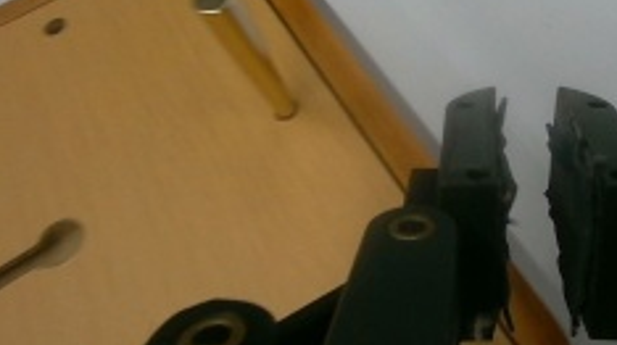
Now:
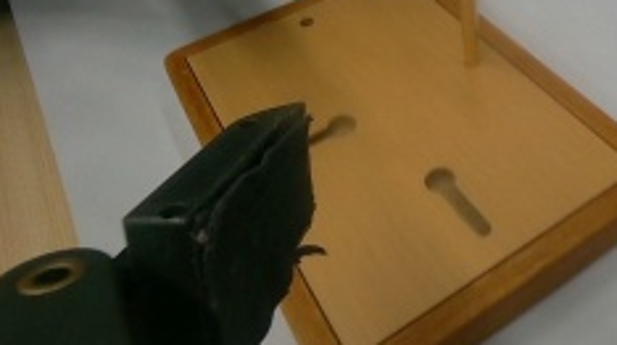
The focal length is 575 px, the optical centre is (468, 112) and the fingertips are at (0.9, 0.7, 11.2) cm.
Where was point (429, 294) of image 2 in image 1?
out of view
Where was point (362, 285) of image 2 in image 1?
out of view
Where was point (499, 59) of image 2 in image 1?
[330, 102]
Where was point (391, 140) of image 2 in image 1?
[130, 274]
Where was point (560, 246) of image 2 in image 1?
out of view
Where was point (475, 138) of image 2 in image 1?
[264, 270]
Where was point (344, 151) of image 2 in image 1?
[50, 291]
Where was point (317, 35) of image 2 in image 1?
[65, 54]
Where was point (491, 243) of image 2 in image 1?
out of view
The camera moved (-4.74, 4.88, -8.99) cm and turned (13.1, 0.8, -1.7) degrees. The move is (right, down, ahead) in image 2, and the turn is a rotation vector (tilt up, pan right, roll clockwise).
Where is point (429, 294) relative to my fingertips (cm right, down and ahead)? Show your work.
In image 1: out of view, so can't triangulate
Depth ≈ 15.7 cm
Right of the camera = (x − centre x) × depth ÷ focal length = (429 − 468) × 15.7 ÷ 575 = -1.1 cm
Down from the camera = (y − centre y) × depth ÷ focal length = (294 − 112) × 15.7 ÷ 575 = 5.0 cm
Offset = (right, down, depth) − fingertips = (-1.1, 5.0, 15.7) − (0.9, 0.7, 11.2) = (-2.0, 4.3, 4.5) cm
Is that point where the fingertips would close? no
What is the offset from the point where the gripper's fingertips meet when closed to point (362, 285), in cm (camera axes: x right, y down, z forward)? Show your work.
In image 1: out of view, so can't triangulate
Depth ≈ 16.0 cm
Right of the camera = (x − centre x) × depth ÷ focal length = (362 − 468) × 16.0 ÷ 575 = -2.9 cm
Down from the camera = (y − centre y) × depth ÷ focal length = (285 − 112) × 16.0 ÷ 575 = 4.8 cm
Offset = (right, down, depth) − fingertips = (-2.9, 4.8, 16.0) − (0.9, 0.7, 11.2) = (-3.8, 4.1, 4.8) cm
Is that point where the fingertips would close? no
